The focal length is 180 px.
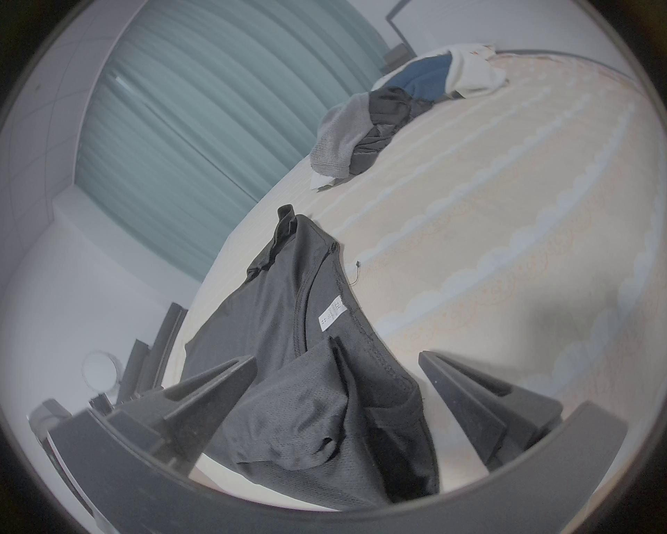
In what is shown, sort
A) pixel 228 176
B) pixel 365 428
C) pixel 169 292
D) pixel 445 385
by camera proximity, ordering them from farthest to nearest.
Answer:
1. pixel 169 292
2. pixel 228 176
3. pixel 365 428
4. pixel 445 385

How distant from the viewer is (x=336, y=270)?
19.1cm

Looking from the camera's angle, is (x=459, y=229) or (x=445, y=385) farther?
(x=459, y=229)

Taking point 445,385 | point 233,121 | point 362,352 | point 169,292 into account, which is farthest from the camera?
point 169,292

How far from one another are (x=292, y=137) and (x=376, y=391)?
164.6 cm

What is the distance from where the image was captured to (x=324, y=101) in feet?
3.559

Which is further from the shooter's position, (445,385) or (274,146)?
(274,146)

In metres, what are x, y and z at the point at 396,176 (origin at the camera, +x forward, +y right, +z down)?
(0.223, 0.086, -0.124)

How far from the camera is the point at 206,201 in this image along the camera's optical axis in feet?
5.084

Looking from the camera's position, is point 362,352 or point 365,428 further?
point 362,352

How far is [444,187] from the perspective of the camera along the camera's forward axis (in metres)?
0.155

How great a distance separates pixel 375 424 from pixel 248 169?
5.888ft

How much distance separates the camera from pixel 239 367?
0.075 meters

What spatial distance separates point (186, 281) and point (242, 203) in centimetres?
151.7

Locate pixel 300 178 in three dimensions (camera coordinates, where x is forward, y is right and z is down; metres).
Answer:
(0.669, -0.131, -0.352)

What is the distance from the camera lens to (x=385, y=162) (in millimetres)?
269

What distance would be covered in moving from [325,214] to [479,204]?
8.77 inches

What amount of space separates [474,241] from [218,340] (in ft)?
1.359

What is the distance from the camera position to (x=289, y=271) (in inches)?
9.21

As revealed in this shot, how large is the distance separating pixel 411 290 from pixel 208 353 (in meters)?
0.397

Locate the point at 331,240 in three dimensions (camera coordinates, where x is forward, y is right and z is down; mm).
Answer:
(230, -2, -34)

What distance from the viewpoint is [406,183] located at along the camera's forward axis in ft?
0.654

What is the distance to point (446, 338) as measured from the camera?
91mm
